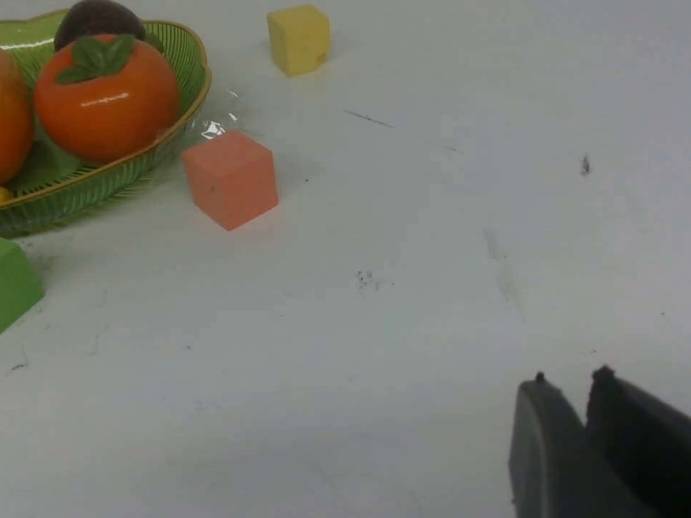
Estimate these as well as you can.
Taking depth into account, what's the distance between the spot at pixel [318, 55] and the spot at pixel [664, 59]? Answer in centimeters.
Looks like 25.0 centimeters.
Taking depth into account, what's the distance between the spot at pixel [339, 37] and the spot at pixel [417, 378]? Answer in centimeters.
Looks like 36.0 centimeters.
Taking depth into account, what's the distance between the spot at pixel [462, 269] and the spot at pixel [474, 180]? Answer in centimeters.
Looks like 7.8 centimeters.
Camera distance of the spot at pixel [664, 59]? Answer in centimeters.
It's 48.8 centimeters away.
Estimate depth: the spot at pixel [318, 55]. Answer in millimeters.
492 millimeters.
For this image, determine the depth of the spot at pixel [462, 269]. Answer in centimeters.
Roughly 32.5 centimeters.
